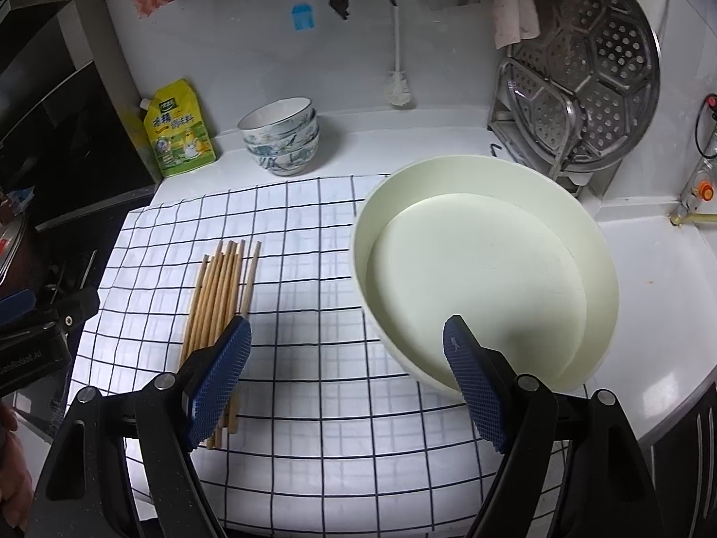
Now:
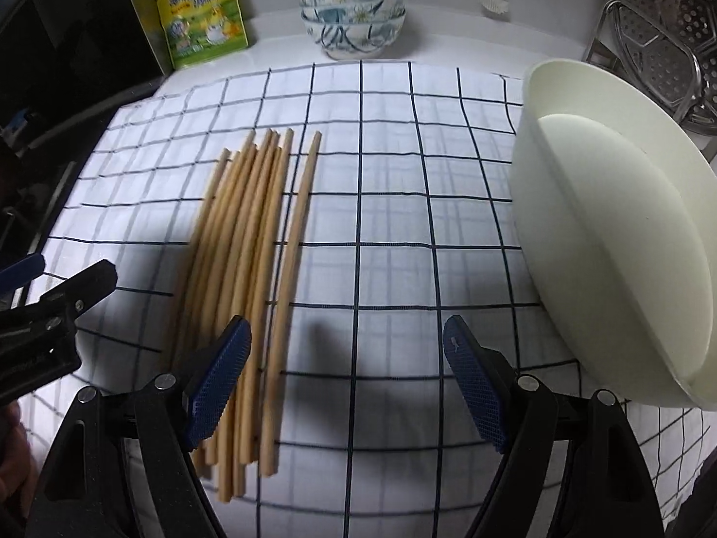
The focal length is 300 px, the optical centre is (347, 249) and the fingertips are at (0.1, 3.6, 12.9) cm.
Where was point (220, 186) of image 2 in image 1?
[204, 279]
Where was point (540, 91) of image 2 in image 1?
[403, 187]
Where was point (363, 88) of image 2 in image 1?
[287, 204]
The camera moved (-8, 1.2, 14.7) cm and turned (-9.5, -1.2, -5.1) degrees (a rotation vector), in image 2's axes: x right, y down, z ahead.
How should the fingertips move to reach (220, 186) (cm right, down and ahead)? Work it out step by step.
Match in image 1: (204, 279)
Lens distortion: too large to triangulate
Depth ≈ 21.2 cm
Right of the camera ≈ -9.7 cm
Down from the camera ≈ -4.8 cm
Offset = (right, down, depth) - fingertips = (-9.7, -4.8, 21.2) - (0.1, 3.6, 12.9) = (-9.8, -8.4, 8.3) cm
Between the fingers? no
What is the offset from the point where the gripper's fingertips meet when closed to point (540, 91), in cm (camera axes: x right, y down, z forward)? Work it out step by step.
Match in image 1: (403, 187)
Lens distortion: too large to triangulate
Depth ≈ 17.2 cm
Right of the camera ≈ 15.0 cm
Down from the camera ≈ -12.3 cm
Offset = (right, down, depth) - fingertips = (15.0, -12.3, 17.2) - (0.1, 3.6, 12.9) = (14.9, -15.9, 4.3) cm
Between the fingers? no
